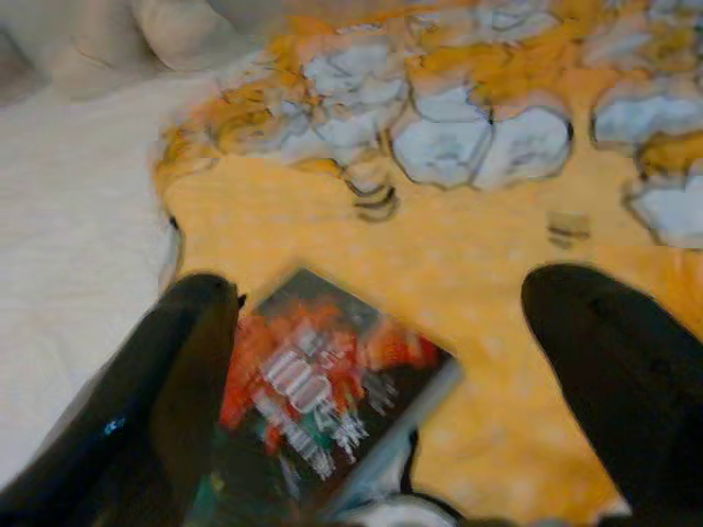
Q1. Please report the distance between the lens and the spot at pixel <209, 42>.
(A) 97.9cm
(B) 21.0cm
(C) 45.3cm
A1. (A) 97.9cm

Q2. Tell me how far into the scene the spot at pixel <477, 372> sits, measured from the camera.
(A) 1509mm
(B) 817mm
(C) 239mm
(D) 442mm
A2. (C) 239mm

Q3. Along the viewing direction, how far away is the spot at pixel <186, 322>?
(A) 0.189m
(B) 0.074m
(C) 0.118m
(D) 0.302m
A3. (B) 0.074m

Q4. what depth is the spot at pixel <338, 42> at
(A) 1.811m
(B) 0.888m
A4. (B) 0.888m

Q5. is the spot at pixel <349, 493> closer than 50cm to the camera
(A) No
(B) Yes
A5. (B) Yes

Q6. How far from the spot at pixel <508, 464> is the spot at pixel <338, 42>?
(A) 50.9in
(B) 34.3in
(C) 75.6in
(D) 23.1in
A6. (B) 34.3in

